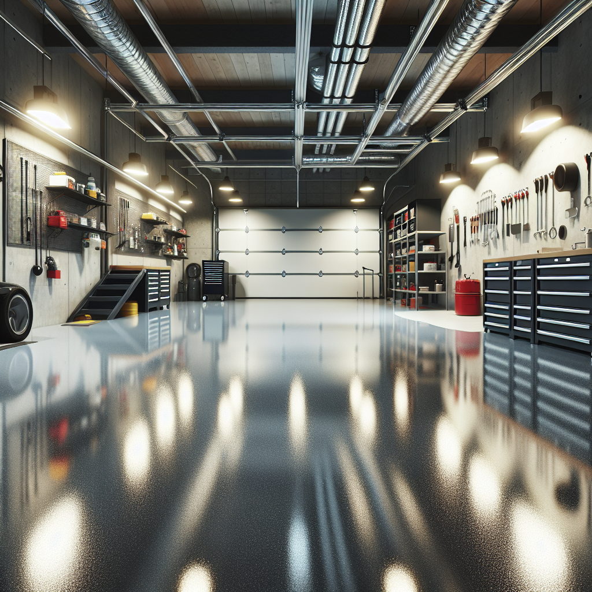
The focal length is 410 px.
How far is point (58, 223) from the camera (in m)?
5.44
